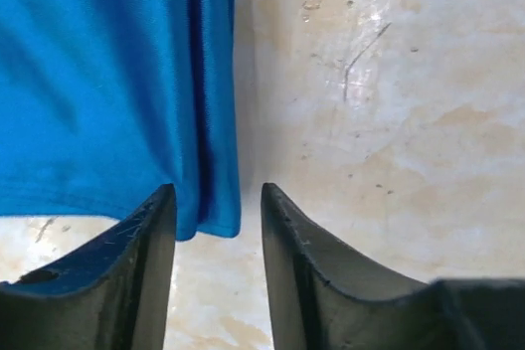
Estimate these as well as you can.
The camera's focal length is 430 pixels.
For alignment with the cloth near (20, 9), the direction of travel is left.
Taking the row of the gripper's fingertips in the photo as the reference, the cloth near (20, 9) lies above it.
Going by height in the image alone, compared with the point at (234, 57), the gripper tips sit lower.
